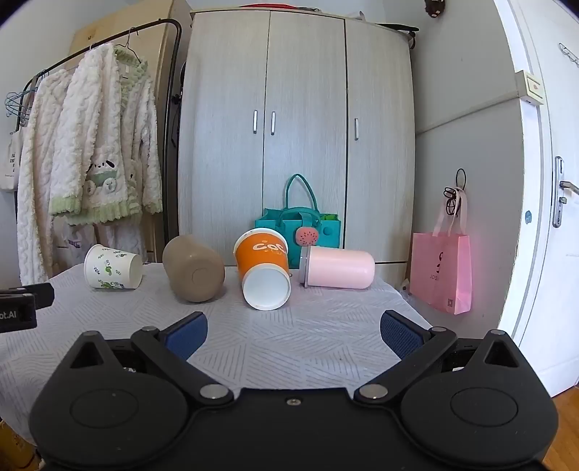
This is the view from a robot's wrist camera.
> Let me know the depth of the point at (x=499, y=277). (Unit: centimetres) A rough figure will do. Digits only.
62
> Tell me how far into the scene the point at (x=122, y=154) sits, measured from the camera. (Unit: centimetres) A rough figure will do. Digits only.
73
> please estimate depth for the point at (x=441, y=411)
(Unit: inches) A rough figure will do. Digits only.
2
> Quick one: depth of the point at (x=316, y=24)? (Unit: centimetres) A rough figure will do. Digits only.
90
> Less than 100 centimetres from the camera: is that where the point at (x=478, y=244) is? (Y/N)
Y
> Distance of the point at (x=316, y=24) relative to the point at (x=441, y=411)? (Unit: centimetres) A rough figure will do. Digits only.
138
